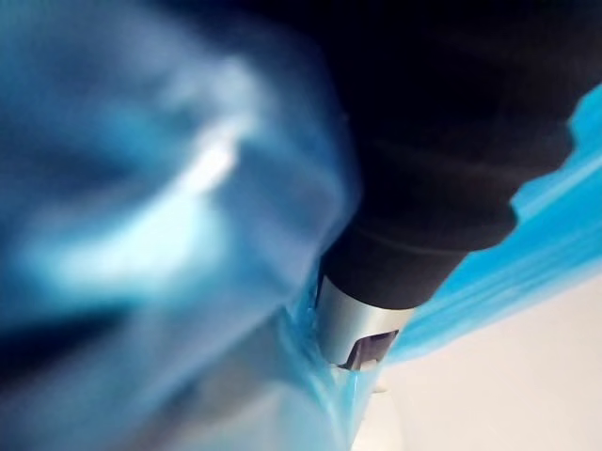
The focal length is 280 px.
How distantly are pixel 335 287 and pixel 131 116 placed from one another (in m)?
0.073

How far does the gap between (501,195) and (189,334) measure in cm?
8.9

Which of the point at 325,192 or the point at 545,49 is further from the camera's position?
the point at 325,192

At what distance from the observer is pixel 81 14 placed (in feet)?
0.176

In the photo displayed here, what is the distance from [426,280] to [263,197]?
0.055 m

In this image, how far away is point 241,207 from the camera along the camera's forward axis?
92 millimetres

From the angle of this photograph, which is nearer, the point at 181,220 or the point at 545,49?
the point at 545,49

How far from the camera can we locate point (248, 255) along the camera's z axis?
0.088 m

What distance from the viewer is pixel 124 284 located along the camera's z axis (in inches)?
3.02

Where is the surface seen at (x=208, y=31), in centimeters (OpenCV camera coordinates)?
(-2.3, -4.6, 6.5)

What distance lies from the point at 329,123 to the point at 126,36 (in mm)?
48

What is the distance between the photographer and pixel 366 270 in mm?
83

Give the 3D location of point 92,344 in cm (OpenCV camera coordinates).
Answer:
(-4.8, 2.4, 6.3)

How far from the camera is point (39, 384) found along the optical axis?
2.17 inches

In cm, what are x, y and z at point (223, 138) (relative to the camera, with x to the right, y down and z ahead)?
(-2.3, -2.6, 7.7)

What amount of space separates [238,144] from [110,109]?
2.9 cm

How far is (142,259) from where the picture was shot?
0.082 m

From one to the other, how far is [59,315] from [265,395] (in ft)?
0.239

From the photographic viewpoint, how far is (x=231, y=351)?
10.2cm

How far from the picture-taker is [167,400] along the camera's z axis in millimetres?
76
